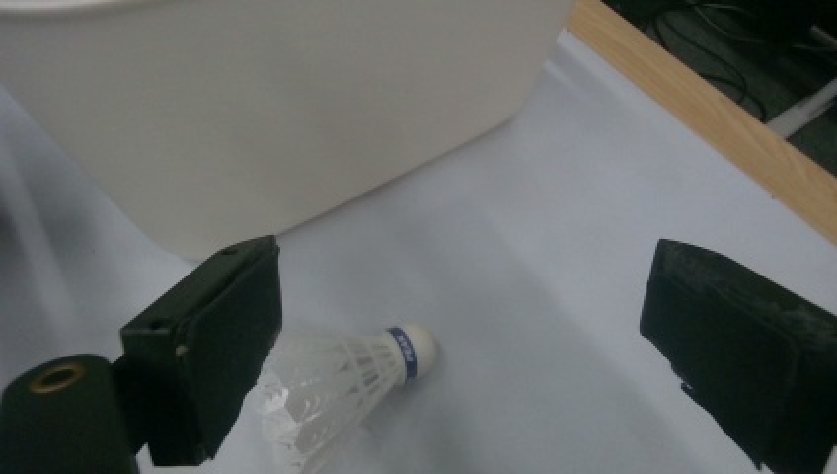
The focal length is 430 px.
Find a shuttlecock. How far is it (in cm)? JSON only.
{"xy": [346, 386], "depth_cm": 16.1}
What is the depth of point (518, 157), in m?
0.284
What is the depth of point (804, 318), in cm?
6.3
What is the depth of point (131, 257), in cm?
21.7
